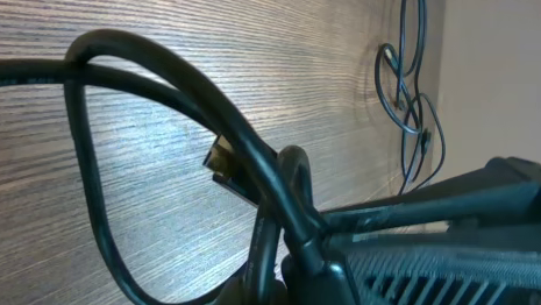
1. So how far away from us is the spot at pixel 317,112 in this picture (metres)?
I'd estimate 0.333 metres.
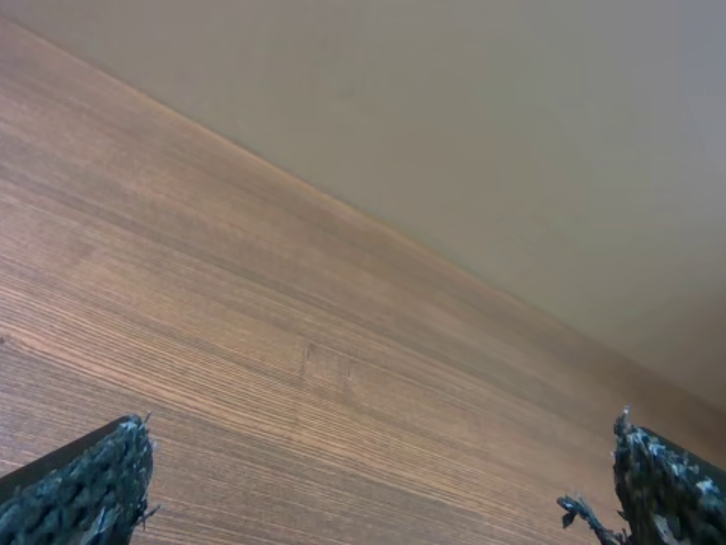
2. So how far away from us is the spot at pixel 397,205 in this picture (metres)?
I'd estimate 0.634 metres.
